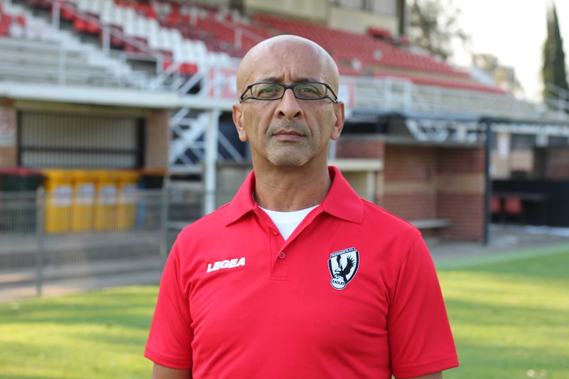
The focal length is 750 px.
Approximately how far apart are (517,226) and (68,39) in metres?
14.8

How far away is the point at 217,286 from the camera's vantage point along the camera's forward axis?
2.40 meters

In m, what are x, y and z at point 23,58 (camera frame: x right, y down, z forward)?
(-5.57, -2.80, 16.11)

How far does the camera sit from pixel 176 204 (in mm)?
13250

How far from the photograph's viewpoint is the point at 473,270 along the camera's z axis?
1378 cm

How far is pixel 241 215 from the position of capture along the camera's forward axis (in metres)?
2.49

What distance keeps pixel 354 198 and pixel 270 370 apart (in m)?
0.62

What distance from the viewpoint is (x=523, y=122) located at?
19547mm

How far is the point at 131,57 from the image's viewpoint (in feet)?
54.2

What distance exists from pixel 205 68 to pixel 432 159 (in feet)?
21.5

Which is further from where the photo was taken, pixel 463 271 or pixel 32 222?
pixel 463 271

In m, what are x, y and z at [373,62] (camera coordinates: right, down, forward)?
(3.40, -4.88, 28.91)

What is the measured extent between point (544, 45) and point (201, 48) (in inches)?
1448

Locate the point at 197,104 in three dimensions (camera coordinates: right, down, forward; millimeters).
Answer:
(-1874, -1824, 16172)

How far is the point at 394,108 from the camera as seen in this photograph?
21.9 meters

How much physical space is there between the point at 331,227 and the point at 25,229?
9.92 metres

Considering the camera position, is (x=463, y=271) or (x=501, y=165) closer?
(x=463, y=271)

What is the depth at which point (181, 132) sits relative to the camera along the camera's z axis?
68.4 ft

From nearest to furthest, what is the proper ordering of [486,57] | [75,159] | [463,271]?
1. [463,271]
2. [75,159]
3. [486,57]

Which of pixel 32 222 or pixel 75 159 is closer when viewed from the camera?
pixel 32 222

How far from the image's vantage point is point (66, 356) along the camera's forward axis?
274 inches

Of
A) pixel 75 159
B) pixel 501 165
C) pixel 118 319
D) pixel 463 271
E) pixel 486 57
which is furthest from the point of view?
pixel 486 57

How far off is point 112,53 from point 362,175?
656 centimetres
